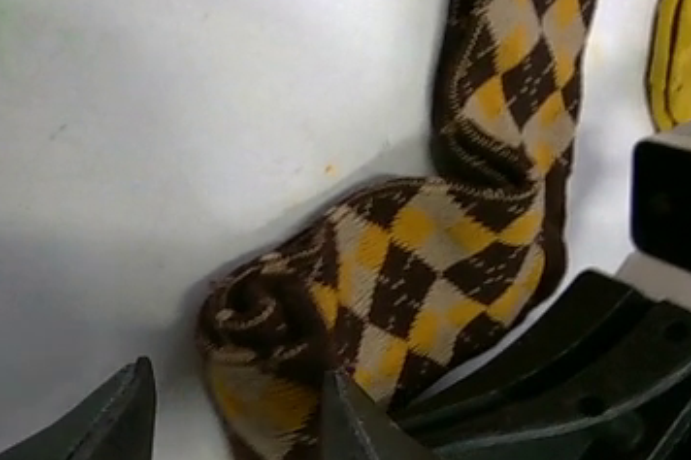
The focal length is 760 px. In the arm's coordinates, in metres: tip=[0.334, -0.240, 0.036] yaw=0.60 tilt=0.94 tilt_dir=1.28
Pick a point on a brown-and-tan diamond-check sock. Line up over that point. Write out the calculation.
Brown-and-tan diamond-check sock: pixel (414, 270)
Going straight down, the gripper lands at: (151, 344)
Offset right in the picture ≈ 0.079 m
Offset up in the picture ≈ 0.002 m
Picture right, in the arm's axes = (cos(yaw), sin(yaw)) = (cos(0.60), sin(0.60)) = (0.825, 0.565)
Picture up, in the arm's axes = (-sin(yaw), cos(yaw)) = (-0.565, 0.825)
Move = offset right × picture right + offset up × picture up = 0.079 × (0.825, 0.565) + 0.002 × (-0.565, 0.825) = (0.064, 0.046) m
New position = tip + move = (0.334, -0.240) + (0.064, 0.046) = (0.398, -0.194) m
Distance to move = √(0.064² + 0.046²) = 0.079 m
Already lined up (within 0.02 m)? 0.079 ≥ 0.02, so no
